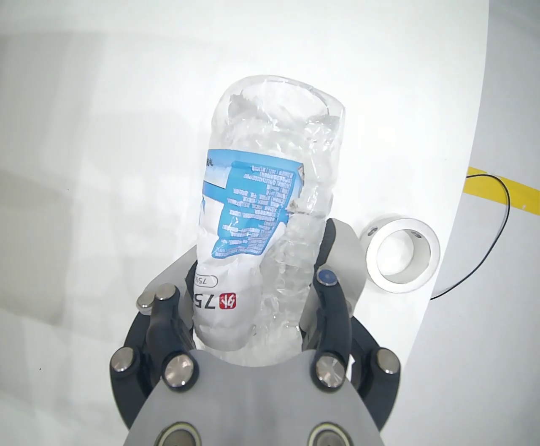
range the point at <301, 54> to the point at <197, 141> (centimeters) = 9
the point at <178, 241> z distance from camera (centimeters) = 14
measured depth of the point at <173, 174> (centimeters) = 14
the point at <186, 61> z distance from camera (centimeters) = 13
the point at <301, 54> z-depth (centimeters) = 13
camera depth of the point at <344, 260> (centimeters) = 9
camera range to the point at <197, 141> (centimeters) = 13
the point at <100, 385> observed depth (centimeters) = 16
